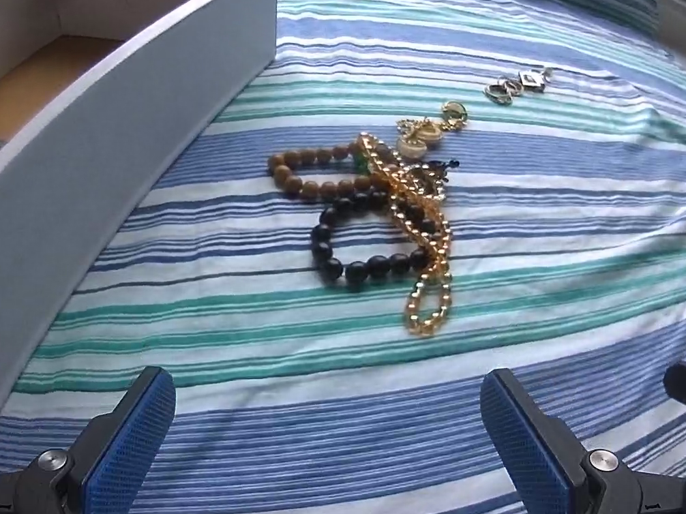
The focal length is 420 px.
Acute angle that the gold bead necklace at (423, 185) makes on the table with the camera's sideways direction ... 77 degrees
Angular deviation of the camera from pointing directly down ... 34 degrees
